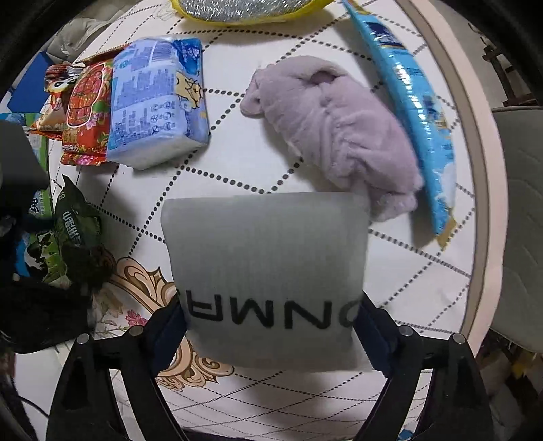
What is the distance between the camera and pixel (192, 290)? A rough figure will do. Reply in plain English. The range from the camera to pixel (192, 290) is 10 centimeters.
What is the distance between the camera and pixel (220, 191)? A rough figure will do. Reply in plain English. The range from the camera to pixel (220, 191) is 14 centimeters.
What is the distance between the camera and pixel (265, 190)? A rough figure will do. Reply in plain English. The range from the camera to pixel (265, 190) is 13 centimeters.
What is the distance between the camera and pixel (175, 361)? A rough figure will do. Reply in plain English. The range from the camera to pixel (175, 361) is 19 centimeters.
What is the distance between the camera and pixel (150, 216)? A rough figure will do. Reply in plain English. The range from the camera to pixel (150, 216) is 15 centimeters.
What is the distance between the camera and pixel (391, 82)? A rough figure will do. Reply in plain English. The range from the camera to pixel (391, 82) is 8 centimeters.
